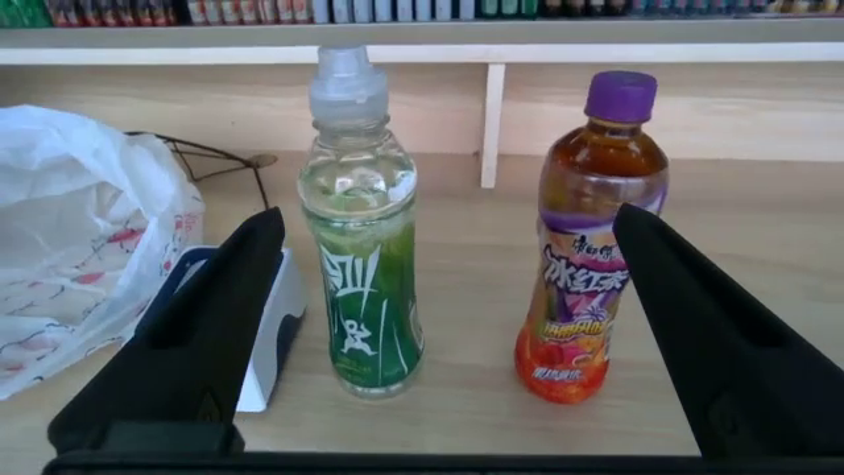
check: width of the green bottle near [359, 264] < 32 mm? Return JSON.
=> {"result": false}
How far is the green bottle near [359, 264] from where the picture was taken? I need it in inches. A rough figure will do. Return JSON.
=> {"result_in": 9}
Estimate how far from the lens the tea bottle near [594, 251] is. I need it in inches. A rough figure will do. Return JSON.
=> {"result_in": 9}
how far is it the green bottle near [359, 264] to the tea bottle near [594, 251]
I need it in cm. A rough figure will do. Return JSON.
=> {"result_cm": 12}
